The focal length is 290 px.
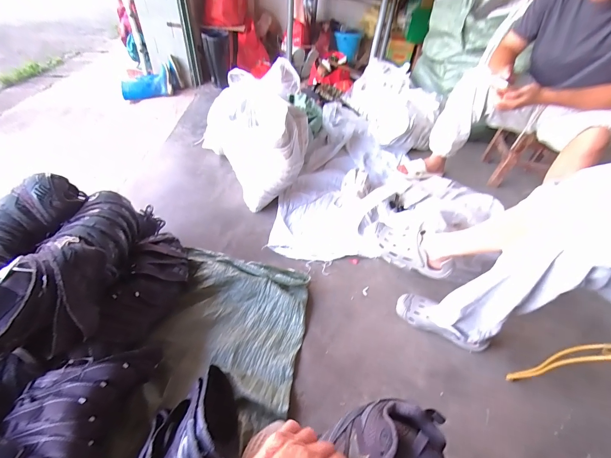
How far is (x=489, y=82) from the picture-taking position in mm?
1184

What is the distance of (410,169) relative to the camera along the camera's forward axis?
1562 mm

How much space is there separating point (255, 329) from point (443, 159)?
1.263 m

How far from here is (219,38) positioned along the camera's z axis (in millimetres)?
1986

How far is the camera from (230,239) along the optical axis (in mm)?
1140

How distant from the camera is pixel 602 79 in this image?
1.003 metres

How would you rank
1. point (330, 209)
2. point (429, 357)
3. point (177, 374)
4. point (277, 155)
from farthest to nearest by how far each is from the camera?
1. point (330, 209)
2. point (277, 155)
3. point (429, 357)
4. point (177, 374)

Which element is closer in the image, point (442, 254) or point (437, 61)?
point (442, 254)

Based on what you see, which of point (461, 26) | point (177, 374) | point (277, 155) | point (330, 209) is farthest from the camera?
point (461, 26)

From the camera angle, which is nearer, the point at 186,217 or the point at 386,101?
the point at 186,217

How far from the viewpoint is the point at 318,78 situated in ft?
7.601

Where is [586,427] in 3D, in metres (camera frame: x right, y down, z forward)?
(0.751, 0.532, 0.769)

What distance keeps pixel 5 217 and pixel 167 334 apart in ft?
1.548

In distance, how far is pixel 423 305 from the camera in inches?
36.43

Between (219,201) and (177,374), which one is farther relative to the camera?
(219,201)

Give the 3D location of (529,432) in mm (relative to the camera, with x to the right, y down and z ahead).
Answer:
(591, 537, 760)

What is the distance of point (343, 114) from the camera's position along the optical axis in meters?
1.884

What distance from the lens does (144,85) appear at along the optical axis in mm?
2068

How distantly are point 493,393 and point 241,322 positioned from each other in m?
0.748

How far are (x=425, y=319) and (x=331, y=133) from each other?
1208 millimetres

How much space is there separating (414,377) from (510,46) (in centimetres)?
133.0

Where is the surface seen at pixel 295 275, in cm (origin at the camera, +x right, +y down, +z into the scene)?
(-3.4, 15.9, 98.1)

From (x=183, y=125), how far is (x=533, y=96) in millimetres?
1739
